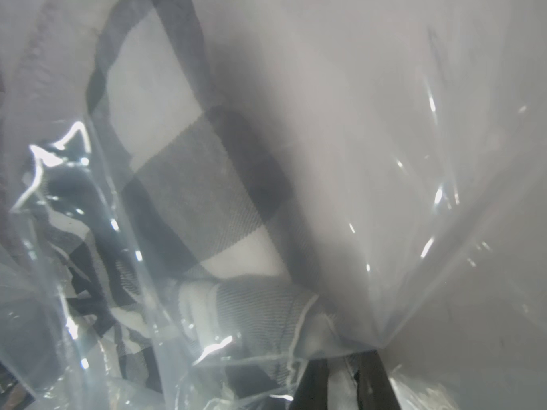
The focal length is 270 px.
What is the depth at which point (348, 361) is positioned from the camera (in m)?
0.083

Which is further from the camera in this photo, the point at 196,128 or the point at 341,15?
the point at 196,128

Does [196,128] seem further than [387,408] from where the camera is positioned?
Yes

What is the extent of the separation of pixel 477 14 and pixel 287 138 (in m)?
0.059

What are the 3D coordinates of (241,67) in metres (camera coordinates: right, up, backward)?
(-0.010, 0.044, -0.094)

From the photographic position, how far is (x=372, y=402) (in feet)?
0.207

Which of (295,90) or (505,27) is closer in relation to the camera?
(505,27)

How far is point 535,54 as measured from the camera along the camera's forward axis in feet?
0.176

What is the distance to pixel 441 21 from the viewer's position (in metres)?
0.064

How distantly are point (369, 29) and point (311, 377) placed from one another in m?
0.094

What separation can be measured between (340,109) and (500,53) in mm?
42

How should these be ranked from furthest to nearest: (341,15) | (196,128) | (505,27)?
(196,128), (341,15), (505,27)

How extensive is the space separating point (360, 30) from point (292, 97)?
27 millimetres

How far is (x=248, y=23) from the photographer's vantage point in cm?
9.2

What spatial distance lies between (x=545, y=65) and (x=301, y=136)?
6.3 centimetres

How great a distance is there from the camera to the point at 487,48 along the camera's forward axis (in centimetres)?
5.9

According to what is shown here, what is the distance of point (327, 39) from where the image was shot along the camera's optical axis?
0.080m

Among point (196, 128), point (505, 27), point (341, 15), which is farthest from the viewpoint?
point (196, 128)

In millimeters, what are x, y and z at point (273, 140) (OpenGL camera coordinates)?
(1, 20, -92)

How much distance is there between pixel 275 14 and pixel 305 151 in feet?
0.140

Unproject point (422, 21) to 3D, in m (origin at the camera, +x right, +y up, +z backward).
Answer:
(0.040, 0.046, -0.067)

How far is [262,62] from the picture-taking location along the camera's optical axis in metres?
0.091

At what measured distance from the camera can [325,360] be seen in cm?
8.5
